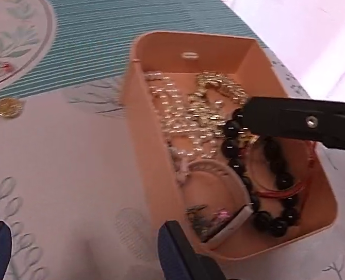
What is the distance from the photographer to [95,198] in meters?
0.204

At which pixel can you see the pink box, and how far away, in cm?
[146, 130], 20.9 cm

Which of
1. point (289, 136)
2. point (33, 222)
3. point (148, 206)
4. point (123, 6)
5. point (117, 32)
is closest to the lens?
point (289, 136)

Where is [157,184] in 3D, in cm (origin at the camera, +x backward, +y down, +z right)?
(-19.8, 2.8, -0.9)

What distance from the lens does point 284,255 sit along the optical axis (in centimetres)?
23.1

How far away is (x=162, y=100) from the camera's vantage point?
261mm

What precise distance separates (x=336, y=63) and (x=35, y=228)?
457 mm

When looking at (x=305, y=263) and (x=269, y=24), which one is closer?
(x=305, y=263)

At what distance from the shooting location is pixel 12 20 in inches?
10.59

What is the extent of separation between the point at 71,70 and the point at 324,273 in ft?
0.925

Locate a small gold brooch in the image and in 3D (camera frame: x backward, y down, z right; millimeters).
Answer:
[7, 110], at (-213, -23, -121)

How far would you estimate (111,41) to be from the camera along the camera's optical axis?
29.2 cm

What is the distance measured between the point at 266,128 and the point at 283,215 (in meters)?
0.112

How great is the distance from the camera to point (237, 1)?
0.502 meters

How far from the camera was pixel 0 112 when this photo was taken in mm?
209

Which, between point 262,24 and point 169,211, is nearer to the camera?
point 169,211

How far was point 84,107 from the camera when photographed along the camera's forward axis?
24.0 centimetres

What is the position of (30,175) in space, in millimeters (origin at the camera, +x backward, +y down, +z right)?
(-195, 24, -94)

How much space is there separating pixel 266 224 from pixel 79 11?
0.887 feet
